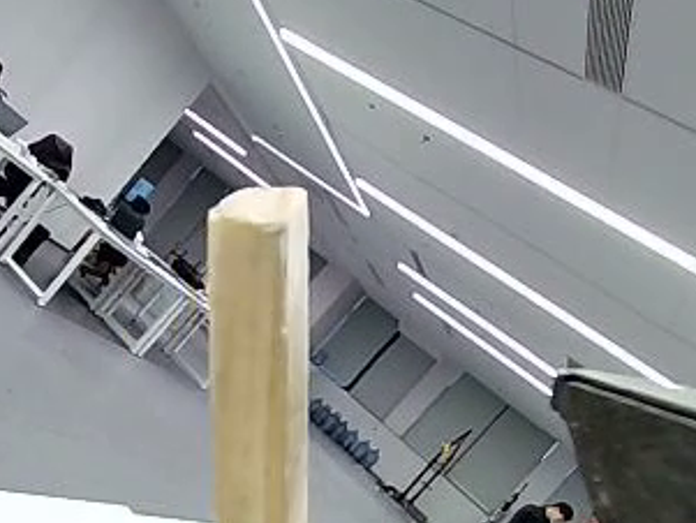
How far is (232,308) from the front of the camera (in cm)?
10.0

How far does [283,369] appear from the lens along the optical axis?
0.337 ft

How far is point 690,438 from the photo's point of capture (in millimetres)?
76

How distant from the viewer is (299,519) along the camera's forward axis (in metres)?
0.107
